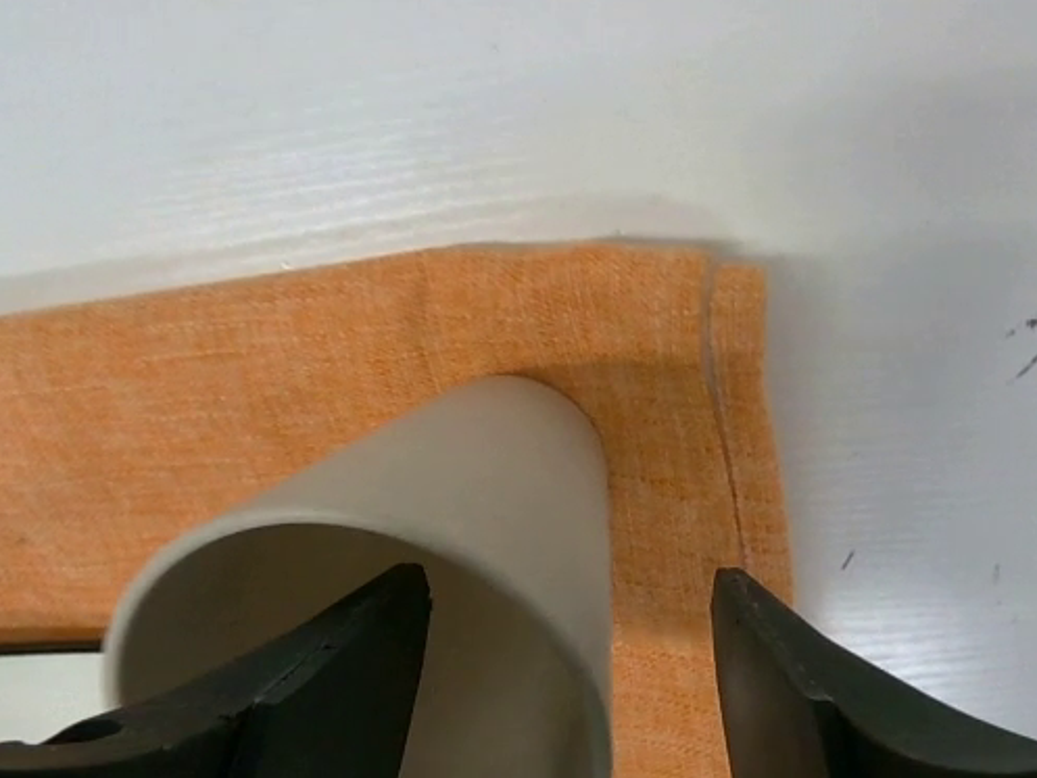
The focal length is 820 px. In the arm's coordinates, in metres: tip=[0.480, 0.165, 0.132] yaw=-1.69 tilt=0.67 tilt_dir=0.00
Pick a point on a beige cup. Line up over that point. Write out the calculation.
Beige cup: pixel (480, 487)
Where the gripper would land: (566, 585)
Offset right in the picture ≈ -0.016 m
Offset up in the picture ≈ 0.018 m
Picture right, in the arm's axes = (cos(yaw), sin(yaw)) = (cos(-1.69), sin(-1.69)) = (-0.119, -0.993)
Picture up, in the arm's axes = (-sin(yaw), cos(yaw)) = (0.993, -0.119)
Move = offset right × picture right + offset up × picture up = -0.016 × (-0.119, -0.993) + 0.018 × (0.993, -0.119) = (0.020, 0.014) m
New position = tip + move = (0.480, 0.165) + (0.020, 0.014) = (0.500, 0.179) m
Distance to move = √(0.020² + 0.014²) = 0.024 m
Already lined up (within 0.02 m)? 0.024 ≥ 0.02, so no
